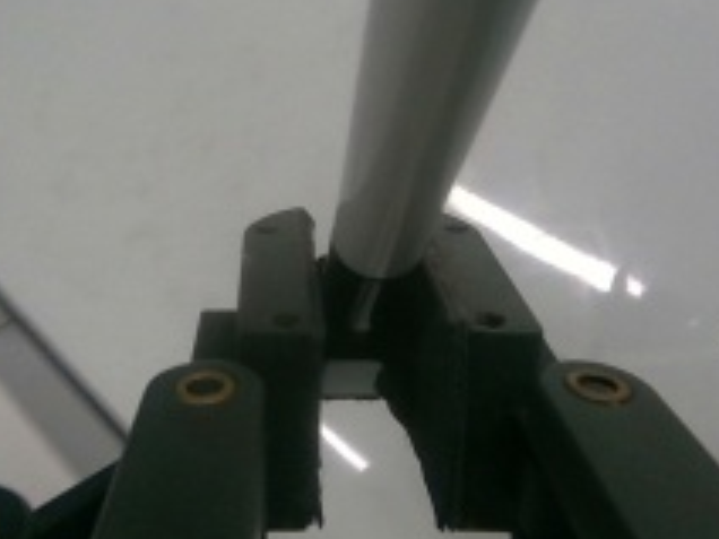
Tell me the distance from the viewpoint to the grey marker pen at (456, 28). Measure in meters. Answer in JSON.
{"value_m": 0.05}
Tell me the distance from the viewpoint to pixel (59, 120). Measure in meters. Answer in JSON.
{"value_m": 0.20}
Tell me the distance from the viewpoint to pixel (228, 208). Measure in meters. Answer in JSON.
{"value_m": 0.17}
Tell me the distance from the viewpoint to pixel (540, 218). Measure in meters. Answer in JSON.
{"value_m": 0.14}
Tell me the distance from the viewpoint to pixel (534, 252). Measure in meters. Answer in JSON.
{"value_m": 0.14}
